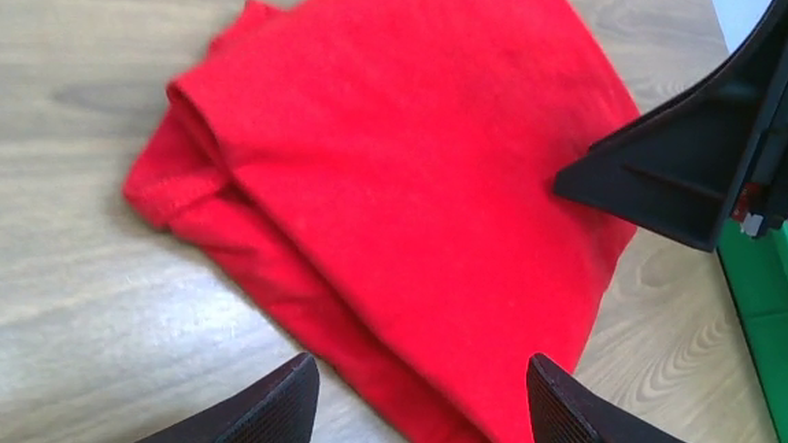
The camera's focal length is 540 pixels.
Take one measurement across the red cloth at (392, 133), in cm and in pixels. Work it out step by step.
Physical size ≈ 21.3 cm
Opposite edges: (245, 9), (597, 305)
Size in pixels = √((597 − 245)² + (305 − 9)²) = 460 px
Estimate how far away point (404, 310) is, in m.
0.21
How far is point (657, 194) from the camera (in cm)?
23.9
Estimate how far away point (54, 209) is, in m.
0.16
